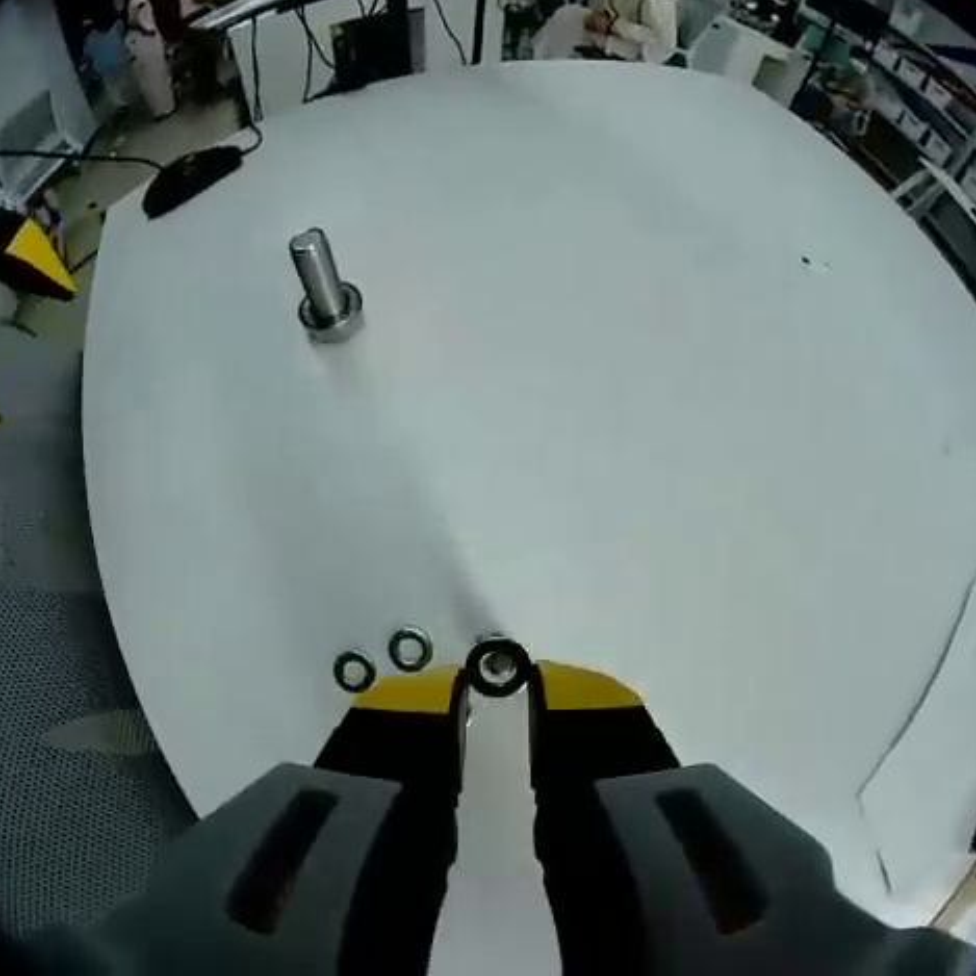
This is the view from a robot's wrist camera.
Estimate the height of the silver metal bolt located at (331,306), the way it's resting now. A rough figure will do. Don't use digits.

sixty-nine millimetres

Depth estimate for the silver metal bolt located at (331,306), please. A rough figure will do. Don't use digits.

two hundred sixteen millimetres

